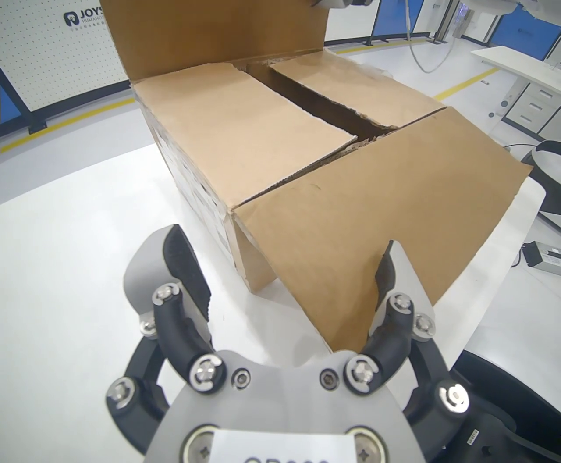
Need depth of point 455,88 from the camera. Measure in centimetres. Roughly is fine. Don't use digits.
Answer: Two hundred thirty-nine centimetres
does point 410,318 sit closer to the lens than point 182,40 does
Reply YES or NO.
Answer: YES
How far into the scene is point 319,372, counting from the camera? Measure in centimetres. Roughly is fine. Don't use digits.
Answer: Six centimetres
